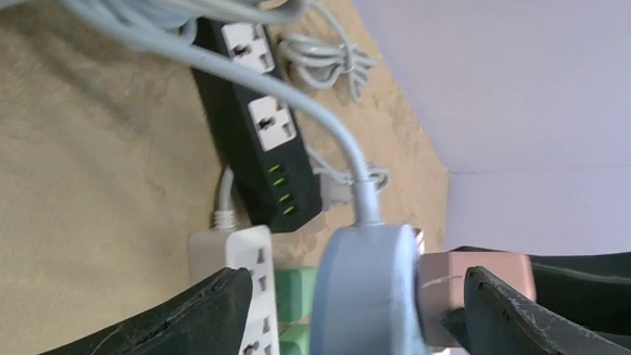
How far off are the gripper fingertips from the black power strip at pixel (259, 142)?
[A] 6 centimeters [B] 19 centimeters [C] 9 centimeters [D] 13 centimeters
[B] 19 centimeters
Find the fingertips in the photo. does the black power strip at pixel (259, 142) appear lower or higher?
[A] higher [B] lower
[A] higher
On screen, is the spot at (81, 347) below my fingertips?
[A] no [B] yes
[B] yes
